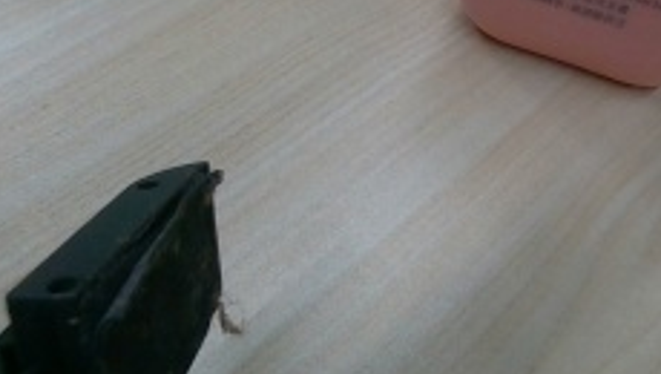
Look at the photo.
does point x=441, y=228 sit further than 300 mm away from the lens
no
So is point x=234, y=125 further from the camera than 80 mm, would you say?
yes
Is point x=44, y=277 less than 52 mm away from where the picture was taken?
no
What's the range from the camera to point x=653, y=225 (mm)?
132
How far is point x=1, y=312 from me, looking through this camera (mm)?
119
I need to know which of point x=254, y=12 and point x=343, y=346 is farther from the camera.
point x=254, y=12
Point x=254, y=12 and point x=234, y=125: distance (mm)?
36
